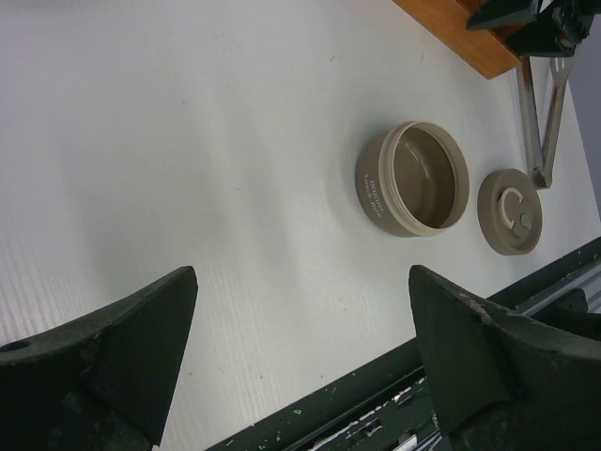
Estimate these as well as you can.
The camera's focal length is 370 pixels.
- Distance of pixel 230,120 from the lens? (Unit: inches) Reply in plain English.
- Relative to the camera, pixel 230,120 sits at a depth of 12 in.
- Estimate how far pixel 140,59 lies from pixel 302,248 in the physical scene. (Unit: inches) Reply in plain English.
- The 3D distance between pixel 302,248 and pixel 140,59 comes to 8 in.
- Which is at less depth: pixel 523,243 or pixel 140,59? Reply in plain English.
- Between pixel 140,59 and pixel 523,243, the nearer to the camera turns out to be pixel 140,59.
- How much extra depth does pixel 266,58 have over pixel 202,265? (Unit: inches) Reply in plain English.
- Relative to the camera, pixel 266,58 is deeper than pixel 202,265 by 2 in.
